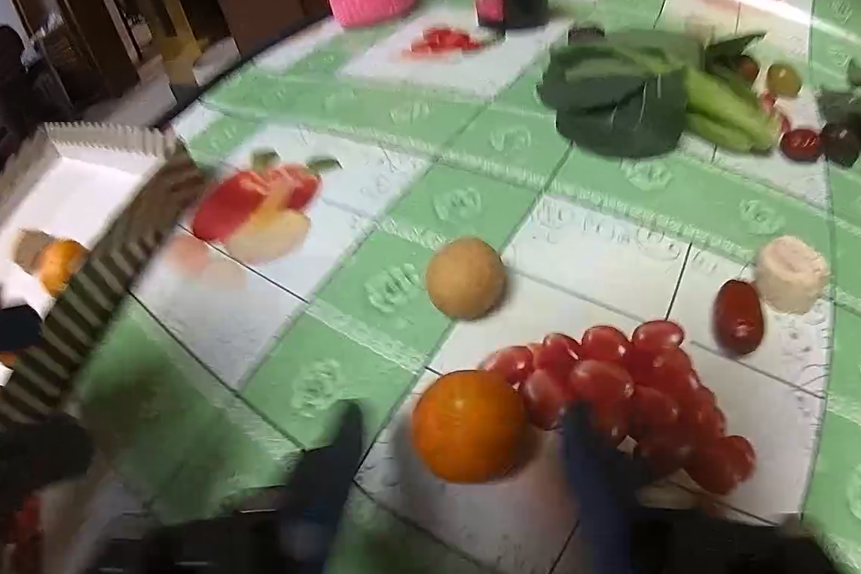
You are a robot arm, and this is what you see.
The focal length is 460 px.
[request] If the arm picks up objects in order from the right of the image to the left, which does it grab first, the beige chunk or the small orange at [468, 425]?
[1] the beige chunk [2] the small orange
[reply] 1
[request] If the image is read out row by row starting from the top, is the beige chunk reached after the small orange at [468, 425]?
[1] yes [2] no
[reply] 2
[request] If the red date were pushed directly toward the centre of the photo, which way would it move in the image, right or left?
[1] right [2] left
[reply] 2
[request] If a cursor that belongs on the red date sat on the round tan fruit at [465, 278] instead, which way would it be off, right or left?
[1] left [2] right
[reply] 1
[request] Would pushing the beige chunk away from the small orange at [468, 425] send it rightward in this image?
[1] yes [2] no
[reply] 1
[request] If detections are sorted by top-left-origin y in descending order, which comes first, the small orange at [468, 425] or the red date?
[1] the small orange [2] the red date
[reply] 1
